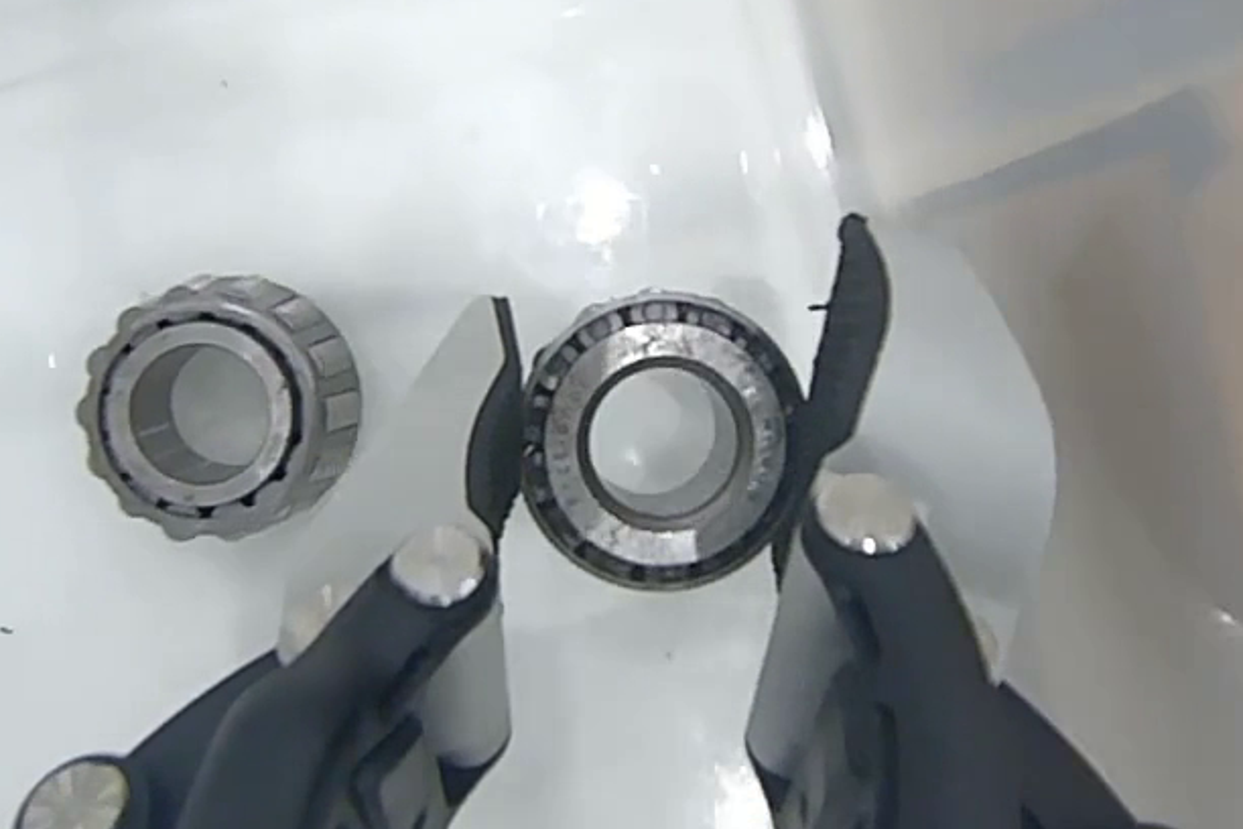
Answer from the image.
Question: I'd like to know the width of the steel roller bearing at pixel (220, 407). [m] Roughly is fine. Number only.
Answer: 0.04

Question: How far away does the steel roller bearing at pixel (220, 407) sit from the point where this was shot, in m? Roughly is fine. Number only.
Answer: 0.14

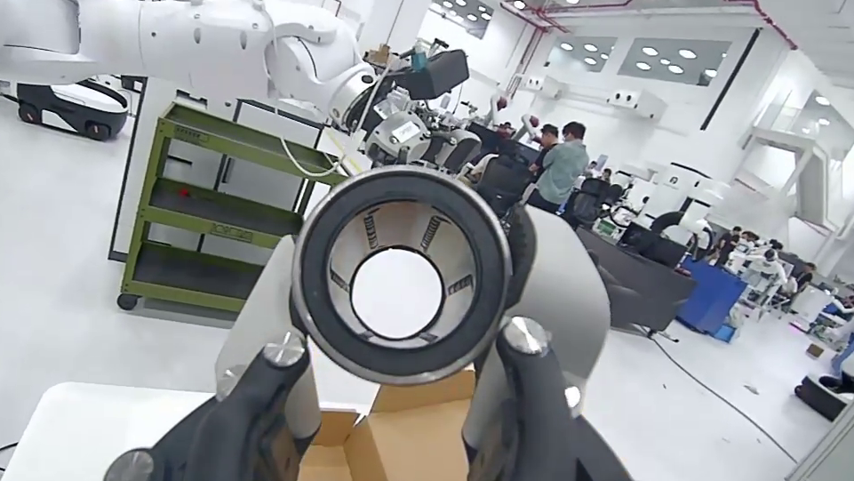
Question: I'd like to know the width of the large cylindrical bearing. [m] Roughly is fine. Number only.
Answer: 0.05

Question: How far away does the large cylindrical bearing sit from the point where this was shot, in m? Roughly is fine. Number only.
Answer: 0.10

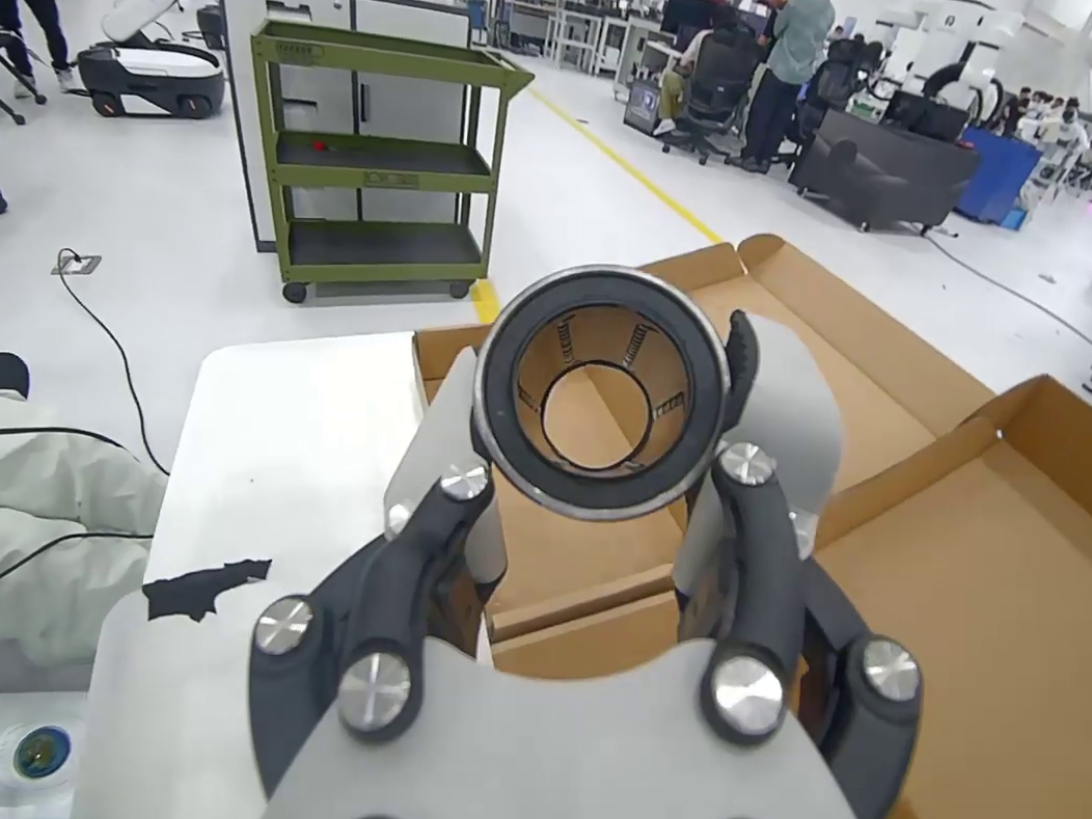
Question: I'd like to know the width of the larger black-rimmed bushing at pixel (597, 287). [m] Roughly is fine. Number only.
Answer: 0.05

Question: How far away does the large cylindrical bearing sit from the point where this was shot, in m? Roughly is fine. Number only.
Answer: 0.11

